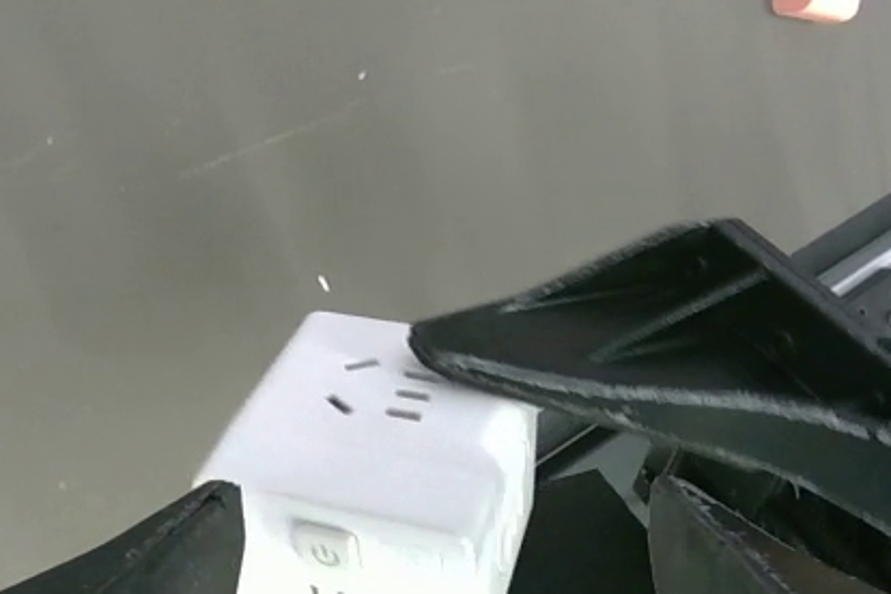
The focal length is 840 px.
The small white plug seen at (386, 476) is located 1.7 cm from the end effector's fingertips.
